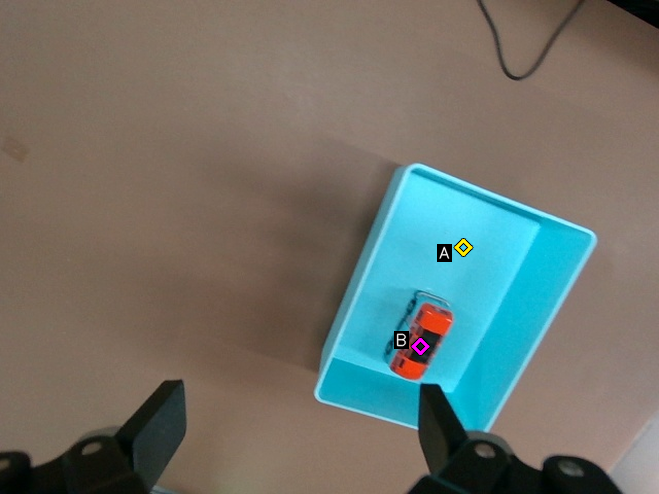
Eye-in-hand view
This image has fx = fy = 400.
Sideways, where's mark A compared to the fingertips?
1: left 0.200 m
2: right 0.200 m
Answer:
2
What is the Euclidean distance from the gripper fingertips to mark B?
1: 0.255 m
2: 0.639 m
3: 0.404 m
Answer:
3
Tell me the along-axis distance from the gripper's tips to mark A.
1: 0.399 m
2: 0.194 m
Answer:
1
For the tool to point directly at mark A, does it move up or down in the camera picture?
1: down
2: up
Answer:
2
